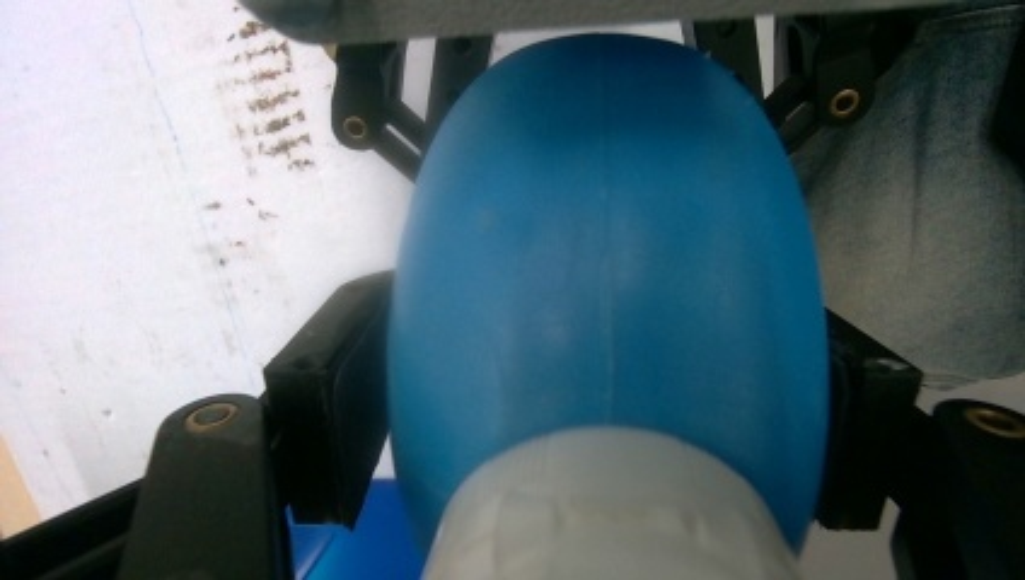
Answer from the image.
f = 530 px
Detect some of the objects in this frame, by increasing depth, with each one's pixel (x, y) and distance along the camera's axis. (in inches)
1. blue plastic object: [603, 230]; 3.1 in
2. blue plastic object: [380, 547]; 10.6 in

